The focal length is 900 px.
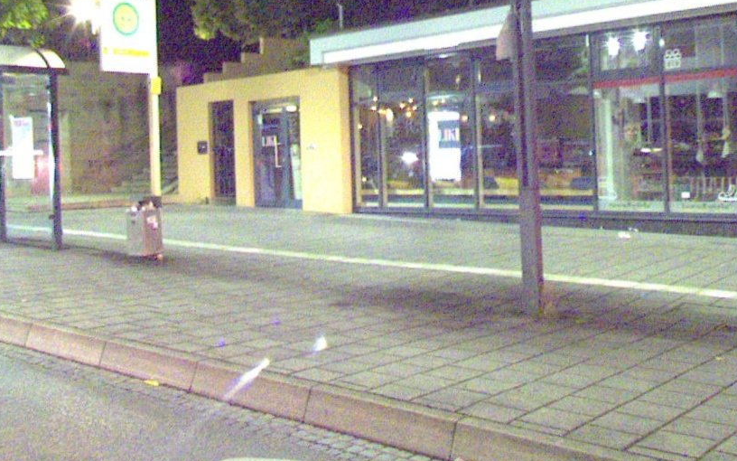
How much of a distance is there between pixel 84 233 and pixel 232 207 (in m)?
5.04

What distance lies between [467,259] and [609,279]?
195 cm

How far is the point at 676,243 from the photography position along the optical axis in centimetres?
1142

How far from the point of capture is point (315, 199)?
17.4 metres

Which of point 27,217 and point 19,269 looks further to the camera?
point 27,217

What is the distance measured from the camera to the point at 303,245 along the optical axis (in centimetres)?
1245

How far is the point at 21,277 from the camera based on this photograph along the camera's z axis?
31.4ft

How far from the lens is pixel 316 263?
1077 centimetres

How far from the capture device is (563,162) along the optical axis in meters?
17.4

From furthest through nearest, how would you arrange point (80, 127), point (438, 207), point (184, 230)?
point (80, 127)
point (438, 207)
point (184, 230)

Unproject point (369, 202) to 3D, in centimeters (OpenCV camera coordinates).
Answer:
(2, -53, 1707)

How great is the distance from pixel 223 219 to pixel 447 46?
5.20 metres

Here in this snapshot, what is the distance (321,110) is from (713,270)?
30.5 ft

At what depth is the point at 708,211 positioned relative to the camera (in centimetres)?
1231

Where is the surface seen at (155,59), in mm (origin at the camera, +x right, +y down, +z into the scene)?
(-2671, -2085, 11068)

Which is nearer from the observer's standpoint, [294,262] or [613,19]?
[294,262]

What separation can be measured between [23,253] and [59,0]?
49948mm

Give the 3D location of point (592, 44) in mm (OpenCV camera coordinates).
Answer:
(3290, -2661, 13206)

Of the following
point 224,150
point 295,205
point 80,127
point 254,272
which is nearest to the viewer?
point 254,272

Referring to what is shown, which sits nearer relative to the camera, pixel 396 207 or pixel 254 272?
pixel 254 272

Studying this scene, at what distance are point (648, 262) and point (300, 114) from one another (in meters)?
8.98

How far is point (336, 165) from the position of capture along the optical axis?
1693 centimetres

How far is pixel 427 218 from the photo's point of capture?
15726 millimetres
